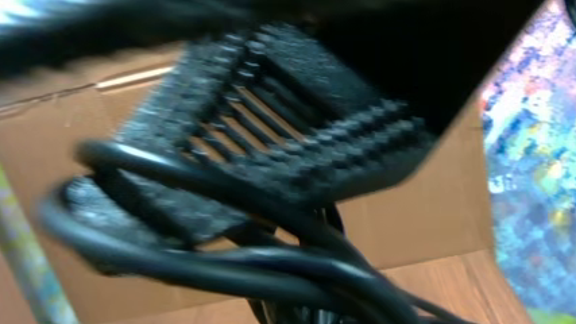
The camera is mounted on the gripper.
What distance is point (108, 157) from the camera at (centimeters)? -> 8.2 centimeters.
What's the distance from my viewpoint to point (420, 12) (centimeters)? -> 8.9 centimeters.
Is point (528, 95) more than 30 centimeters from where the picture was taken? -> Yes.
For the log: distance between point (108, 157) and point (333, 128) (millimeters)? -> 46 millimeters.
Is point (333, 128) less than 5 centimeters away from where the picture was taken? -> No.
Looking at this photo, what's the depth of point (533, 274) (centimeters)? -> 80.0 centimeters.
